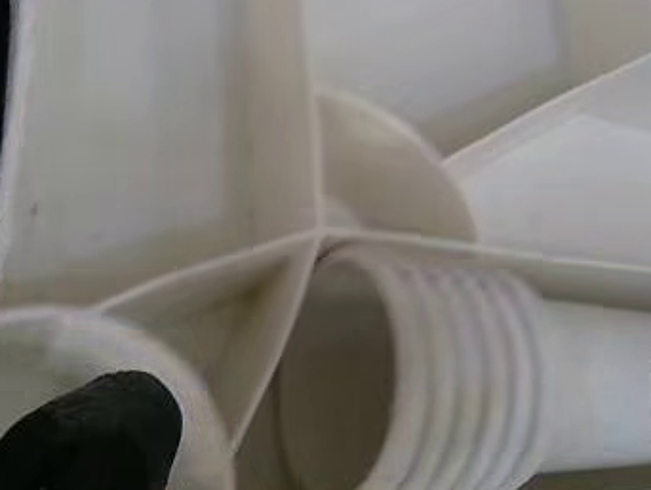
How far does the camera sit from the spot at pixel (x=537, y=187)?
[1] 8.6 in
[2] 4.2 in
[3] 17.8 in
[1] 8.6 in
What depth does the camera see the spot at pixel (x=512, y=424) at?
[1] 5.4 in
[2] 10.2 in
[1] 5.4 in
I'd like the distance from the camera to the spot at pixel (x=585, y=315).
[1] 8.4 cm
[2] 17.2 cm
[2] 17.2 cm
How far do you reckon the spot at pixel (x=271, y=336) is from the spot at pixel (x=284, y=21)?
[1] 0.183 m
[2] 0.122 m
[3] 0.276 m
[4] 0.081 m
[4] 0.081 m
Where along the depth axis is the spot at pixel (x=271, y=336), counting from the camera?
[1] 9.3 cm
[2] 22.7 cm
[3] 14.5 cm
[3] 14.5 cm
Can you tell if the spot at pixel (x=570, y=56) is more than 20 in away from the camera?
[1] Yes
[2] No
[2] No
